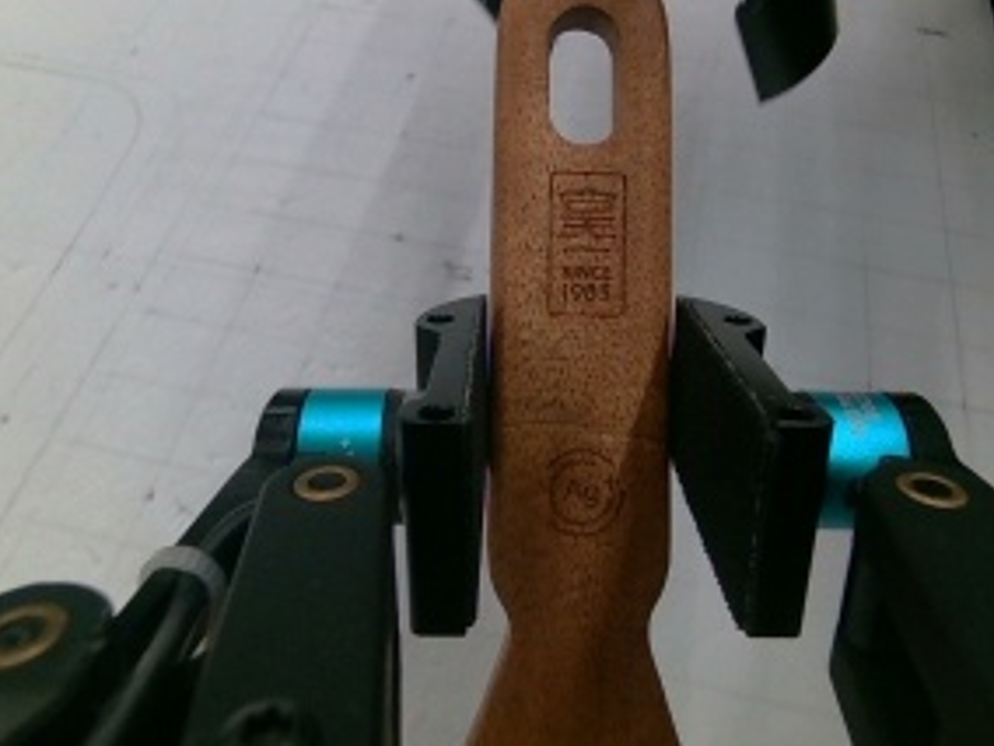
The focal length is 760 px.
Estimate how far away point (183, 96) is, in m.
0.252
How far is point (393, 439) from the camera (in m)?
0.078
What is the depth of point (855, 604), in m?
0.070
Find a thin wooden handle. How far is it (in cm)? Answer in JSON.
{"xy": [582, 194], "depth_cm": 9.4}
